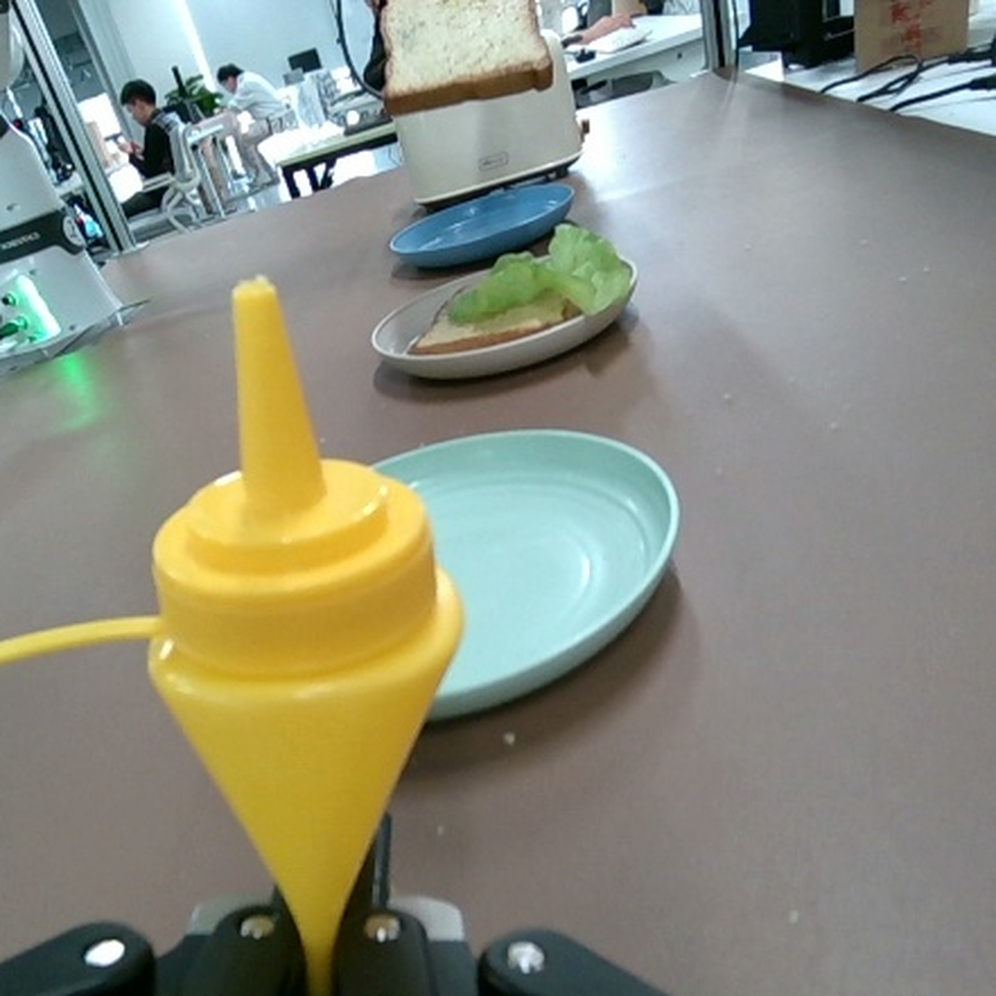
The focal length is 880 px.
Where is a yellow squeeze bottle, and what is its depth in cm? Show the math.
Pixel: (301, 649)
Edge pixels: (154, 640), (423, 718)
Apparent span = sqrt((423 - 154)^2 + (718 - 640)^2) = 280 px
Actual span: about 3.8 cm
Distance from the camera = focal length * actual span / apparent span = 880 * 3.8 / 280 = 11.9 cm
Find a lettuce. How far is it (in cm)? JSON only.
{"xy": [583, 269], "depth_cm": 60.0}
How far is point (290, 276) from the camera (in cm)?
105.8
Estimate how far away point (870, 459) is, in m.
0.381
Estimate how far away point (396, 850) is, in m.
0.271
